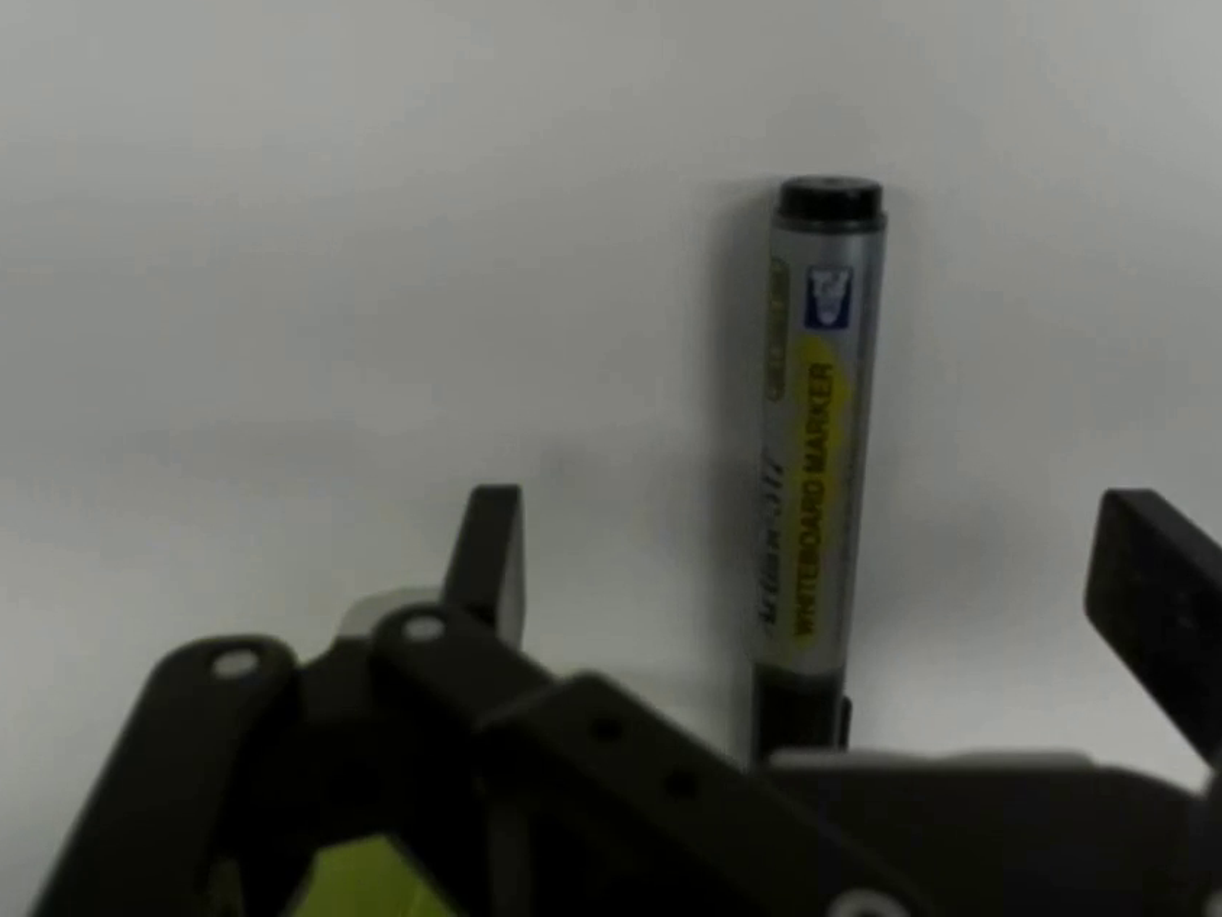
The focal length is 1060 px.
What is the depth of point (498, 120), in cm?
18.0
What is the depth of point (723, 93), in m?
0.180
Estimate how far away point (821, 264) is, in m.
0.173
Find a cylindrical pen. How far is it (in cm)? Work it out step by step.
Pixel: (820, 454)
Opposite edges: (759, 464), (863, 469)
Apparent span = √((863 - 759)² + (469 - 464)²) = 104 px
Actual span ≈ 1.8 cm
Distance = focal length × actual span / apparent span = 1060 × 1.8 / 104 = 18.3 cm
